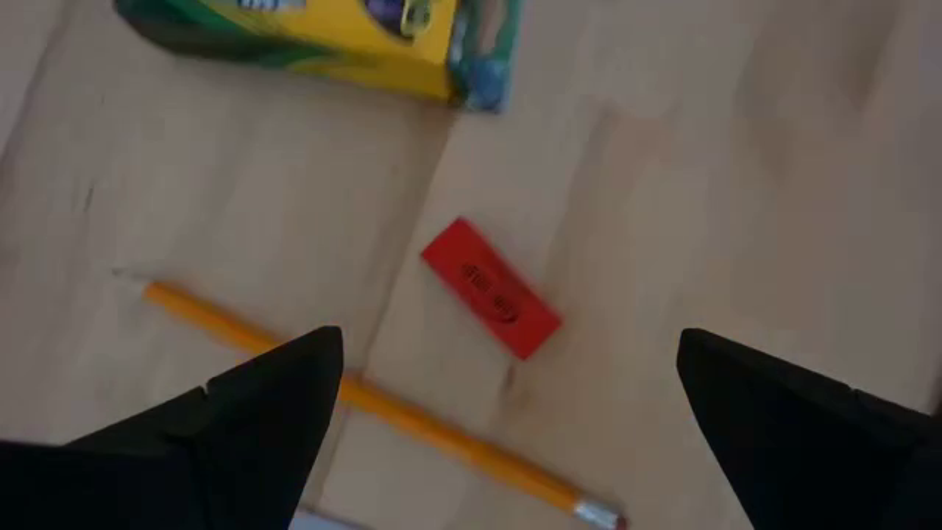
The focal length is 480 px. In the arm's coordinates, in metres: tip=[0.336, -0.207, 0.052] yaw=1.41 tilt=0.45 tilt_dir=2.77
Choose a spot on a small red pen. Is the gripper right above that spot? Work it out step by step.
Small red pen: pixel (490, 308)
Going straight down, the gripper lands at: (491, 340)
Offset right in the image ≈ -0.001 m
Offset up in the image ≈ 0.011 m
Image right, in the arm's axes = (cos(yaw), sin(yaw)) = (cos(1.41), sin(1.41)) = (0.160, 0.987)
Image up, in the arm's axes = (-sin(yaw), cos(yaw)) = (-0.987, 0.160)
Move = offset right × image right + offset up × image up = -0.001 × (0.160, 0.987) + 0.011 × (-0.987, 0.160) = (-0.011, 0.001) m
New position = tip + move = (0.336, -0.207) + (-0.011, 0.001) = (0.325, -0.206) m
Length of the move = √((-0.011)² + 0.001²) = 0.011 m
Lined up (within 0.02 m)? 0.011 < 0.02, so yes
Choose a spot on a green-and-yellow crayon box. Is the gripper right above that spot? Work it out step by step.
Green-and-yellow crayon box: pixel (318, 34)
Going straight down, the gripper lands at: (491, 340)
Offset right in the image ≈ -0.053 m
Offset up in the image ≈ 0.090 m
Image right, in the arm's axes = (cos(yaw), sin(yaw)) = (cos(1.41), sin(1.41)) = (0.160, 0.987)
Image up, in the arm's axes = (-sin(yaw), cos(yaw)) = (-0.987, 0.160)
Move = offset right × image right + offset up × image up = -0.053 × (0.160, 0.987) + 0.090 × (-0.987, 0.160) = (-0.097, -0.038) m
New position = tip + move = (0.336, -0.207) + (-0.097, -0.038) = (0.239, -0.245) m
Length of the move = √((-0.097)² + (-0.038)²) = 0.104 m
Lined up (within 0.02 m)? 0.104 ≥ 0.02, so no
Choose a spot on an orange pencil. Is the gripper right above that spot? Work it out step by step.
Orange pencil: pixel (368, 401)
Going straight down, the gripper lands at: (491, 340)
Offset right in the image ≈ -0.040 m
Offset up in the image ≈ -0.020 m
Image right, in the arm's axes = (cos(yaw), sin(yaw)) = (cos(1.41), sin(1.41)) = (0.160, 0.987)
Image up, in the arm's axes = (-sin(yaw), cos(yaw)) = (-0.987, 0.160)
Move = offset right × image right + offset up × image up = -0.040 × (0.160, 0.987) + (-0.020) × (-0.987, 0.160) = (0.013, -0.043) m
New position = tip + move = (0.336, -0.207) + (0.013, -0.043) = (0.349, -0.250) m
Length of the move = √(0.013² + (-0.043)²) = 0.045 m
Lined up (within 0.02 m)? 0.045 ≥ 0.02, so no
